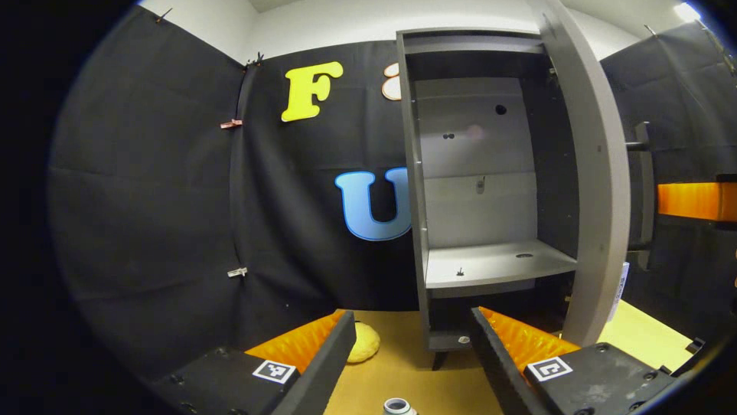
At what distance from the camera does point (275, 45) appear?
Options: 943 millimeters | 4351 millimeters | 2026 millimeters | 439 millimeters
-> 943 millimeters
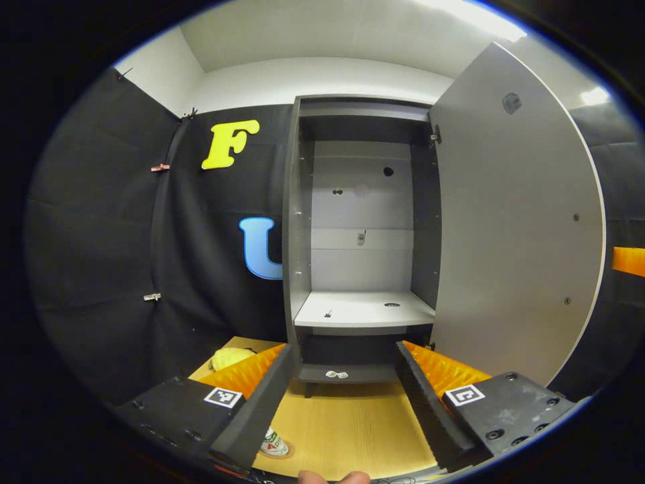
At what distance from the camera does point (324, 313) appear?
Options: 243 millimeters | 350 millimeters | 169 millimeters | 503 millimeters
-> 503 millimeters
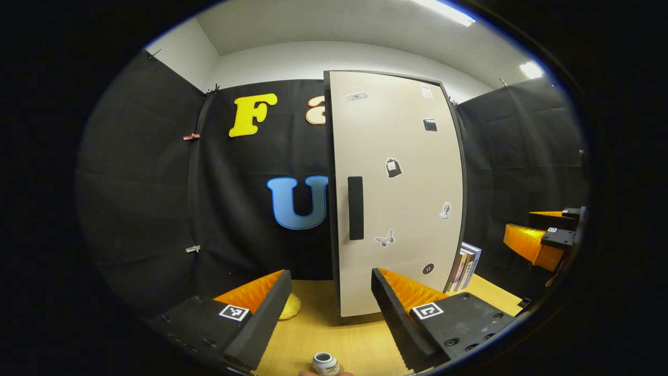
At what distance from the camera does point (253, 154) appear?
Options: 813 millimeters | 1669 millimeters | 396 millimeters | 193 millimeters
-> 813 millimeters
